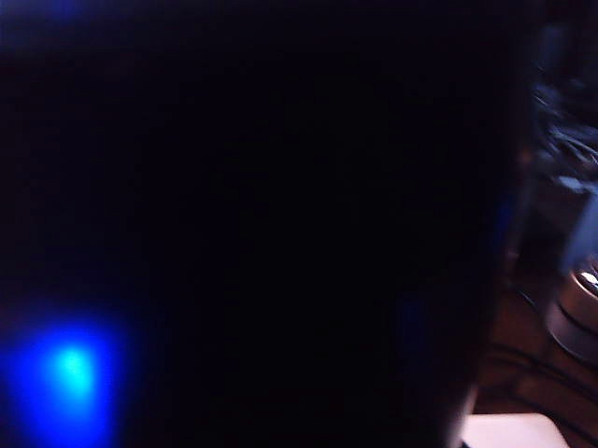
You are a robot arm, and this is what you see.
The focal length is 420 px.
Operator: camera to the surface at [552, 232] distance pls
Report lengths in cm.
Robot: 42.7 centimetres.
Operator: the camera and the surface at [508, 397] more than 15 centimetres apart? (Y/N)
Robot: Y.
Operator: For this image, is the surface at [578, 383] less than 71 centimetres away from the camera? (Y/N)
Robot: Y.
